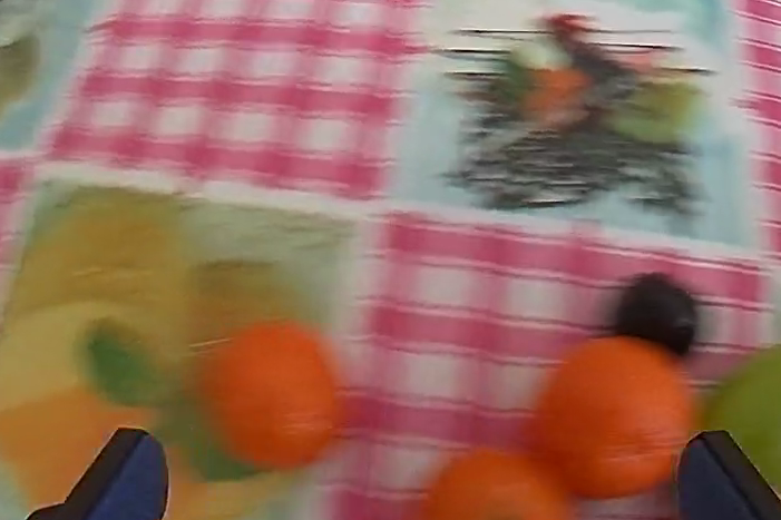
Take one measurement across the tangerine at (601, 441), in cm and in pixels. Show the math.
Actual span ≈ 4.0 cm
Edges: (574, 495), (652, 344)
Apparent span = √((652 − 574)² + (495 − 344)²) = 170 px
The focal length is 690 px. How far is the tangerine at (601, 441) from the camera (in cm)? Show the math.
Distance from the camera = focal length × actual span ÷ apparent span = 690 × 4.0 ÷ 170 = 16.2 cm
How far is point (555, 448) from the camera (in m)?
0.151
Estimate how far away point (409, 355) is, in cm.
18.8
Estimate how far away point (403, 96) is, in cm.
22.3
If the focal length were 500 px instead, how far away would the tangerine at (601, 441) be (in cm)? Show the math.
Distance from the camera = focal length × actual span ÷ apparent span = 500 × 4.0 ÷ 170 = 11.8 cm
